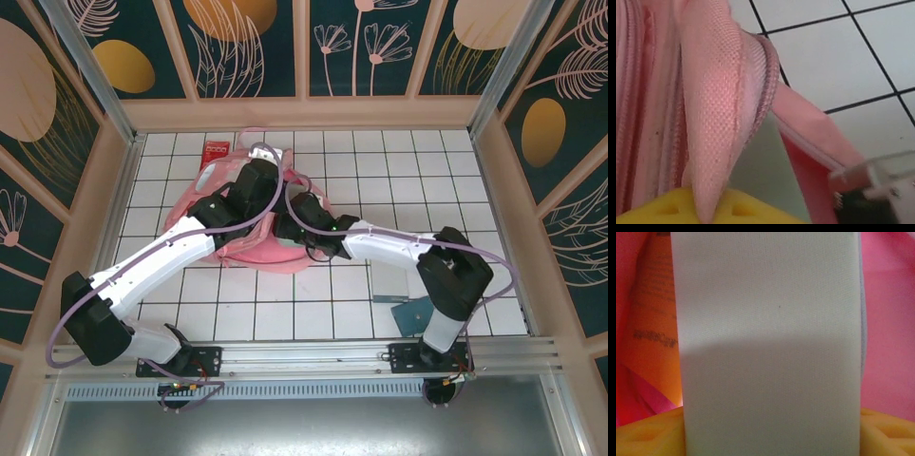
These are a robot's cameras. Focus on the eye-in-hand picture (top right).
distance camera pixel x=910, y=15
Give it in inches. About 18.5 inches.
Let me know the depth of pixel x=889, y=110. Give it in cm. Looks like 41.5 centimetres.
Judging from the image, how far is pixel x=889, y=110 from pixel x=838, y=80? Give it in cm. Roughly 5.4 centimetres.
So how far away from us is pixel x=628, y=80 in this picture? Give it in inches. Looks like 5.7 inches.
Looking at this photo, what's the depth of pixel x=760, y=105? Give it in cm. 8.7 centimetres or so.
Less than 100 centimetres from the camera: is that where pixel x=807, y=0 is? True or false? True
